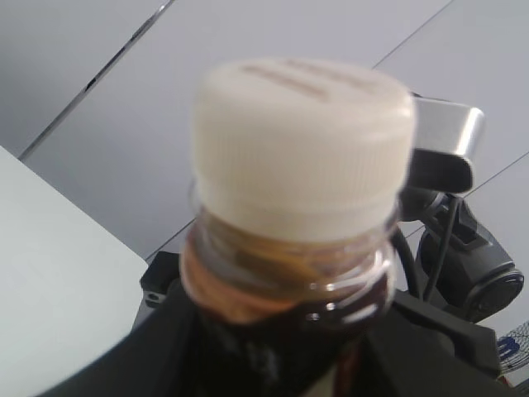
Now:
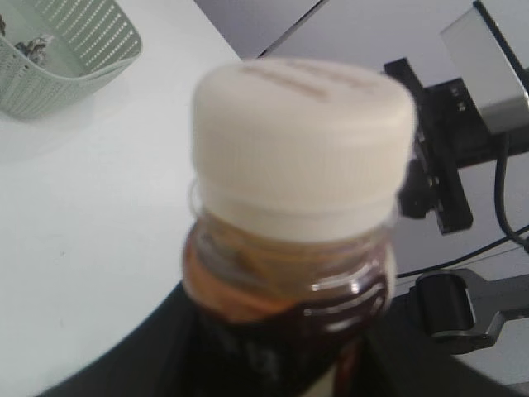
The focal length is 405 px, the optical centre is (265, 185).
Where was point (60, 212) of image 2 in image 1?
out of view
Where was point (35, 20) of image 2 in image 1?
out of view
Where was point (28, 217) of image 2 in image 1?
out of view
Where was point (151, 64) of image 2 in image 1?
out of view
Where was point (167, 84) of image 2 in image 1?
out of view
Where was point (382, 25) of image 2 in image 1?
[172, 96]
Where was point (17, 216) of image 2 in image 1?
out of view
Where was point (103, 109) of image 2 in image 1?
out of view
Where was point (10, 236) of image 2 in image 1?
out of view
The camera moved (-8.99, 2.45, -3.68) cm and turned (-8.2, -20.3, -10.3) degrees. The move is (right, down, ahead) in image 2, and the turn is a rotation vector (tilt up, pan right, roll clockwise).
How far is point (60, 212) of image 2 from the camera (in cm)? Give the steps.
Match in image 1: out of view, so can't triangulate
Estimated depth: about 39.8 cm
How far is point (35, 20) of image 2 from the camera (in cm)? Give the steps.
Match in image 1: out of view, so can't triangulate
Estimated depth: about 47.0 cm
